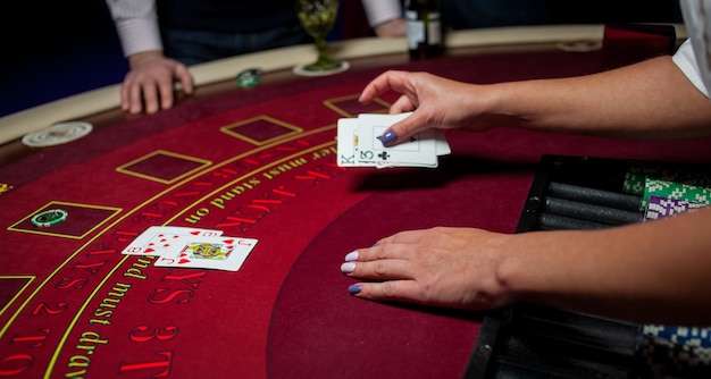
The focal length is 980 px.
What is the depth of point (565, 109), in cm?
96.1
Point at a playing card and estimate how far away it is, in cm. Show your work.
Pixel: (209, 253)
Endpoints: (158, 258), (253, 247)
Span in pixels = √((253 − 158)² + (258 − 247)²) = 96 px
Real span ≈ 8.8 cm
Depth = focal length × real span / span in pixels = 980 × 8.8 / 96 = 89.8 cm
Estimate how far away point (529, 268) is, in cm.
74.6
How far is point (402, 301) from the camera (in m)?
0.82
